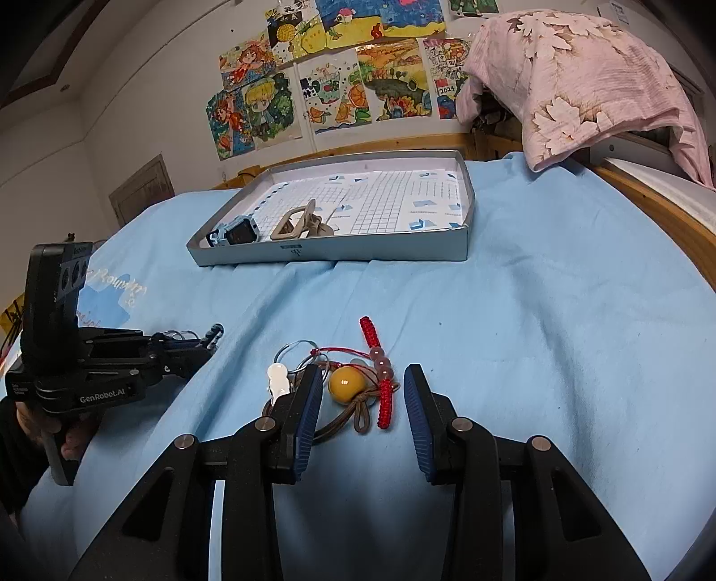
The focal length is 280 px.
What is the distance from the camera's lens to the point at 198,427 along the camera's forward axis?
0.404 feet

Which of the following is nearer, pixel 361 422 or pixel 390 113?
pixel 361 422

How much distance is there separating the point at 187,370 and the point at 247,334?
5.5 cm

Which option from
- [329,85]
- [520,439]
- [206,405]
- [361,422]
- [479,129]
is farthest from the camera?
[329,85]

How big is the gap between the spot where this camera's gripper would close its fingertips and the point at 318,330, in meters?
0.07

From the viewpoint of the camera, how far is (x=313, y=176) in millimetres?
448

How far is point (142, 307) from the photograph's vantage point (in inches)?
10.86

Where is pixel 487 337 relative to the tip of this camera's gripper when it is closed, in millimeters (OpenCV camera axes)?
(64, -18, 0)

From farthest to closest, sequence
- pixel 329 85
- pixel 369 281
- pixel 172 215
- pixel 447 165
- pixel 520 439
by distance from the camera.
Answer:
pixel 329 85 > pixel 172 215 > pixel 447 165 > pixel 369 281 > pixel 520 439

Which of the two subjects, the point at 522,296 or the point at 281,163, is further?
the point at 281,163

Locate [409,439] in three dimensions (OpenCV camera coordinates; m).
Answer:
(0.020, 0.056, 0.102)

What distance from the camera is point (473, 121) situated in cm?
74.3

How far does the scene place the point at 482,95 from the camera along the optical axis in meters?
0.53

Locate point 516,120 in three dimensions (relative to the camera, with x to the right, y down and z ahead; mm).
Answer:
(424, -493, 538)

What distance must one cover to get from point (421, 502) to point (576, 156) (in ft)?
1.41

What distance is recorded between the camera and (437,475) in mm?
63

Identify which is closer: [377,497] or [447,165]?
[377,497]

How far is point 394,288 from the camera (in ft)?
0.63

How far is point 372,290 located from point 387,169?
0.30m

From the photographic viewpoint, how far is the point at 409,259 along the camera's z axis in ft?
0.77

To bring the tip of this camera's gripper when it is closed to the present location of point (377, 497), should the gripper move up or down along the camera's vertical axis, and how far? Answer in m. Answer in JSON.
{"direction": "down", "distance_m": 0.038}

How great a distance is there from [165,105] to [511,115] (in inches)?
67.83

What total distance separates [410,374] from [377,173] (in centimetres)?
38.0

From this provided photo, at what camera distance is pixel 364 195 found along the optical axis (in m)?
0.35

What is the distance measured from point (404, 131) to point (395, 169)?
748 millimetres

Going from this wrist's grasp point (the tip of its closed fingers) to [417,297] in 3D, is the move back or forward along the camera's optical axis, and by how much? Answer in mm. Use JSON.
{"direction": "forward", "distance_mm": 47}

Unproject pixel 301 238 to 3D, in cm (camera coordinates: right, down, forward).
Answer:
(-5.5, -5.9, 24.9)
